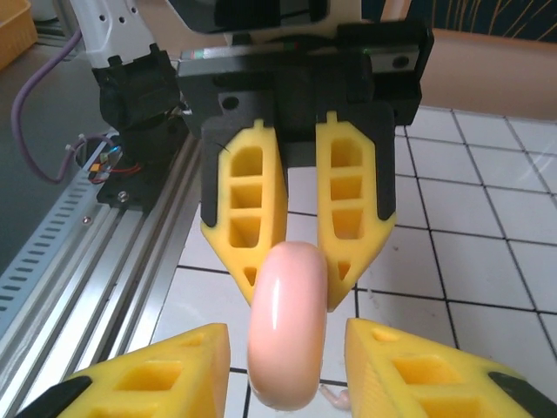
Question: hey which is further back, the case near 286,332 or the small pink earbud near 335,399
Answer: The small pink earbud.

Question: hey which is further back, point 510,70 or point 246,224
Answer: Point 510,70.

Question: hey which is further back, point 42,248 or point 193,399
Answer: Point 42,248.

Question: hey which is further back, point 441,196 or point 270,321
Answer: Point 441,196.

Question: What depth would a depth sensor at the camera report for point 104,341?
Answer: 32.2cm.

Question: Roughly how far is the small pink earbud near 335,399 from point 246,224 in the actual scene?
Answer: 25.0cm.

